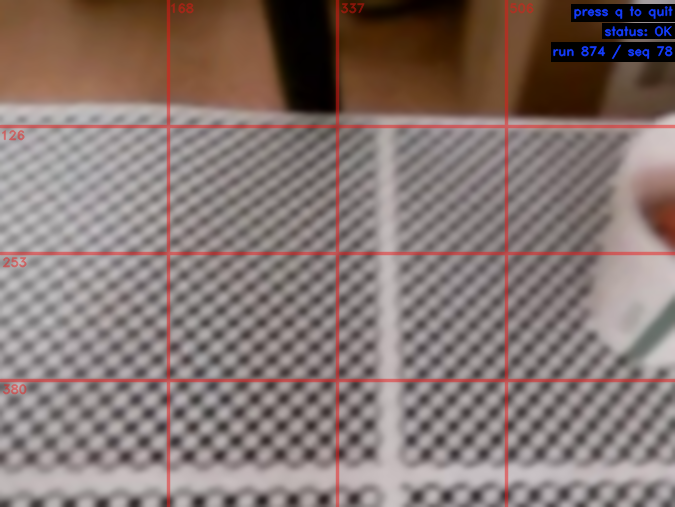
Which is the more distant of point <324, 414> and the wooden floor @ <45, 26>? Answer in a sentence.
The wooden floor @ <45, 26> is the farther one.

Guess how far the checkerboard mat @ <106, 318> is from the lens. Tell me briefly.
About 13.2 inches.

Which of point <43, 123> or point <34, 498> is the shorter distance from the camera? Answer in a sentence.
I'd say point <34, 498>.

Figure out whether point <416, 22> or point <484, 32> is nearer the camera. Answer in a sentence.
Point <484, 32> is the nearer one.

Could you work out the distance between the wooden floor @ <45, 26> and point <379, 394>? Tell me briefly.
40.2 inches or so.

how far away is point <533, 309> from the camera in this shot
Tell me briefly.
Around 13.2 inches.

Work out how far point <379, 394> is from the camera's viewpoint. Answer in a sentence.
It's 12.4 inches away.

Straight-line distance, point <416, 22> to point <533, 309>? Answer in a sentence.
It comes to 34.6 inches.

